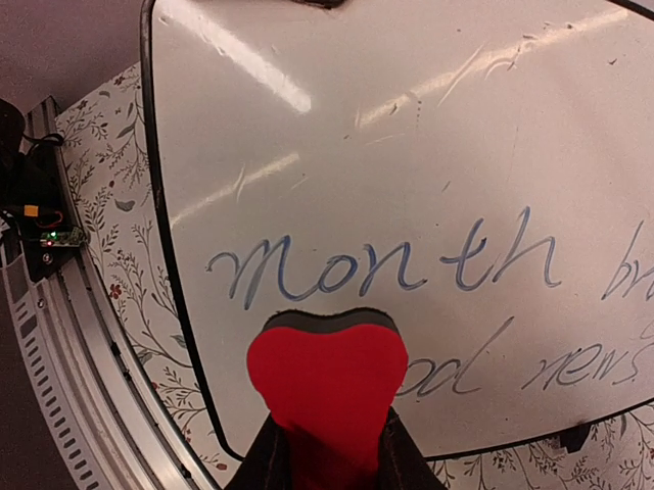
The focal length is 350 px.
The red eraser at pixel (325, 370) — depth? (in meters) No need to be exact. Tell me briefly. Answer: I'd estimate 0.08 m.
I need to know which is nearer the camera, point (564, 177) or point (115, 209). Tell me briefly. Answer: Closer: point (564, 177)
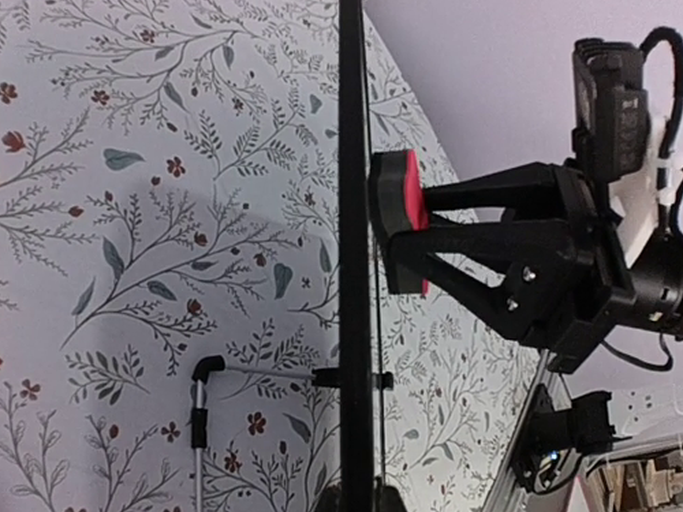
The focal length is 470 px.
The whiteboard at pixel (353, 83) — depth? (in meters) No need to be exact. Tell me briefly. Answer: I'd estimate 0.11 m.
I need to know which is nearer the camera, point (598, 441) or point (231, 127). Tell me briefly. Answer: Closer: point (231, 127)
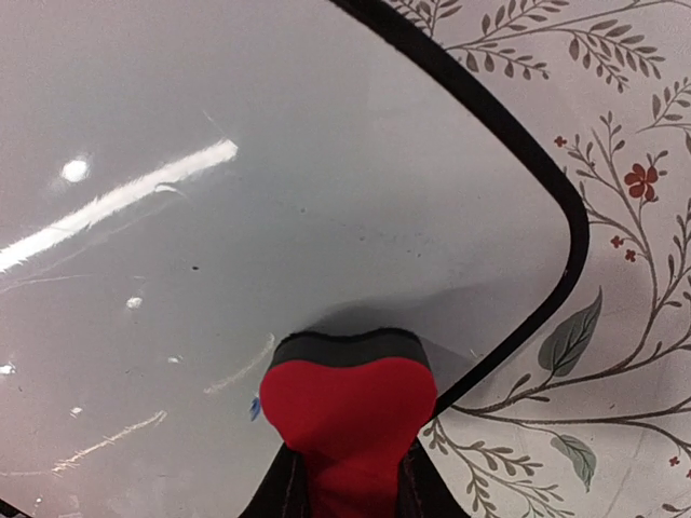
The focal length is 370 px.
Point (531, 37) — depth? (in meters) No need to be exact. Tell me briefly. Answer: I'd estimate 0.11 m.
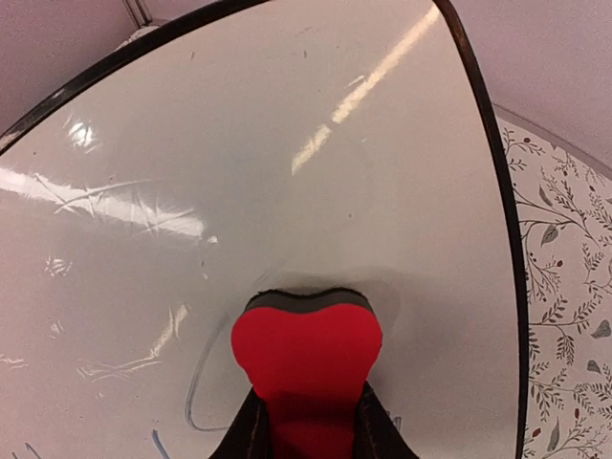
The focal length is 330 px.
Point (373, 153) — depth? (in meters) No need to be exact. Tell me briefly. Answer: I'd estimate 0.09 m.
